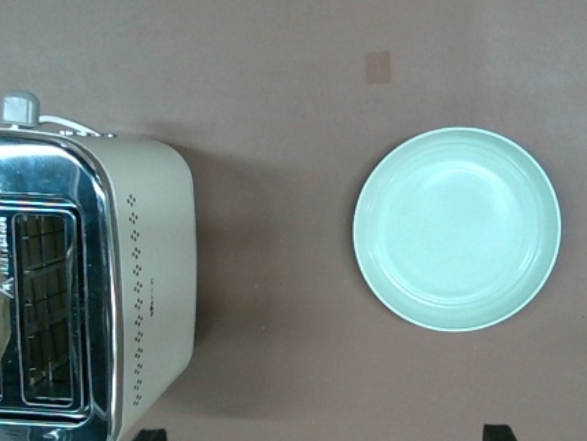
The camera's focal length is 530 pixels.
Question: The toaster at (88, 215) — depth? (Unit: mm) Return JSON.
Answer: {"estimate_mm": 358}

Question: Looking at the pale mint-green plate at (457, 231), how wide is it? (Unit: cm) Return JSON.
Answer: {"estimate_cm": 20.0}

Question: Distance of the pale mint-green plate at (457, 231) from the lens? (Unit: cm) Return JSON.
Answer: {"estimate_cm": 52.7}

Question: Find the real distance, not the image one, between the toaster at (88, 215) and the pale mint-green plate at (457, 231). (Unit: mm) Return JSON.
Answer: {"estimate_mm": 327}

